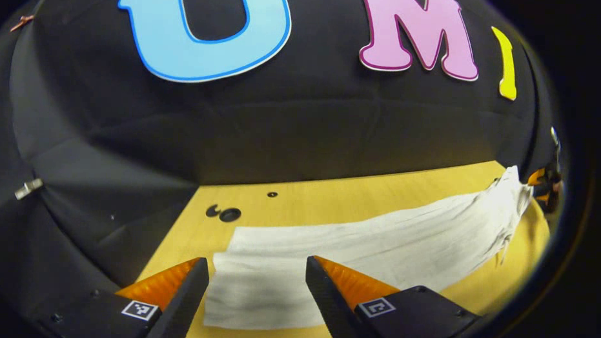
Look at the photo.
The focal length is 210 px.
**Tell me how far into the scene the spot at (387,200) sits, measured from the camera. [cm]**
45.5

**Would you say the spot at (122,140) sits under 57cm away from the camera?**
yes

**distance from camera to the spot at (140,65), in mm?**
251

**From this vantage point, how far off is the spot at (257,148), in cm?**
43.6

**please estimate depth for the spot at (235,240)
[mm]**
373

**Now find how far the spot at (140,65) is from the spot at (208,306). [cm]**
49.6

